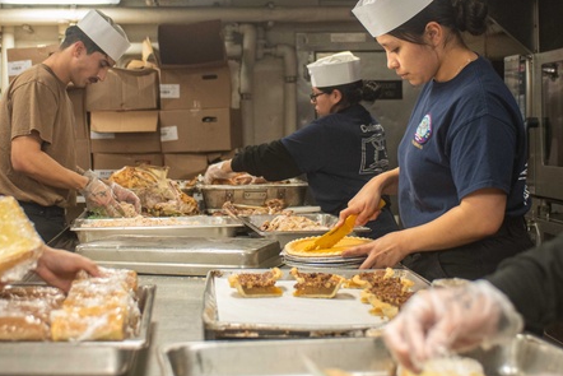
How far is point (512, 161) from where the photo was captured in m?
2.43

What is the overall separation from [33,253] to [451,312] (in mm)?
881

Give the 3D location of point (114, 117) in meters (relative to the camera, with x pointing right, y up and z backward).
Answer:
(-1.44, 0.60, -6.53)

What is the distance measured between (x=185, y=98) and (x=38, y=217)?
2908mm

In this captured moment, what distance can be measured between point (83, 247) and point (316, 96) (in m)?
2.34

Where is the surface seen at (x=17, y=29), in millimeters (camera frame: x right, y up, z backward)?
(-2629, 1565, -7439)

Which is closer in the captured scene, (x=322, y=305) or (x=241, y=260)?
(x=322, y=305)

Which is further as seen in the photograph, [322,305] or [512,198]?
[512,198]

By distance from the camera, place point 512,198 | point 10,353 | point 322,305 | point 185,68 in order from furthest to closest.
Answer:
point 185,68, point 512,198, point 322,305, point 10,353

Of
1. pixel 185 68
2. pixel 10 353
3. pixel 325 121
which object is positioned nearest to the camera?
pixel 10 353

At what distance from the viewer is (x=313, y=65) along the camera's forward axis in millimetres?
4773

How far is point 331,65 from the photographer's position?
4597mm

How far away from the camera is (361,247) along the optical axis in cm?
266

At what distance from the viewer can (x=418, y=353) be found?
128 cm

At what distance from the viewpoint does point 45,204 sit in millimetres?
3834

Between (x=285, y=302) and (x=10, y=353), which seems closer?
(x=10, y=353)

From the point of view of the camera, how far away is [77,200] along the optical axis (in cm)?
480

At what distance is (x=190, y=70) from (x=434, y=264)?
4330 mm

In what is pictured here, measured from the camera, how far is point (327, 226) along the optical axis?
136 inches

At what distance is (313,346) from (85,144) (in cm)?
554

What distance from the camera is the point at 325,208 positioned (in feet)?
14.5

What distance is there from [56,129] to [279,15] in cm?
382

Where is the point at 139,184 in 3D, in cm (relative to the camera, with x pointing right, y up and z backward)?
(-85, 3, -461)
